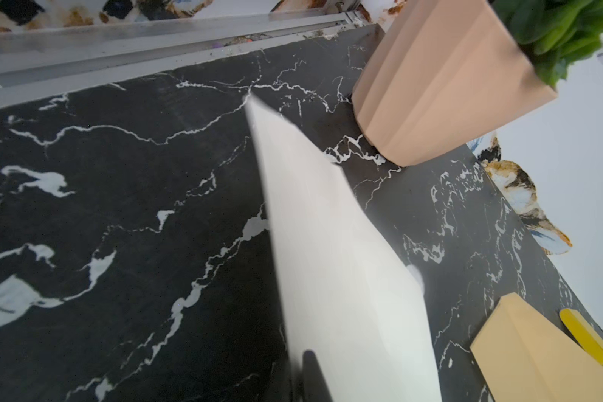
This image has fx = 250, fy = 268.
Operator: I need to know whether the paper at (x=556, y=394) is less than 70cm from the hand's fingertips.
Robot: Yep
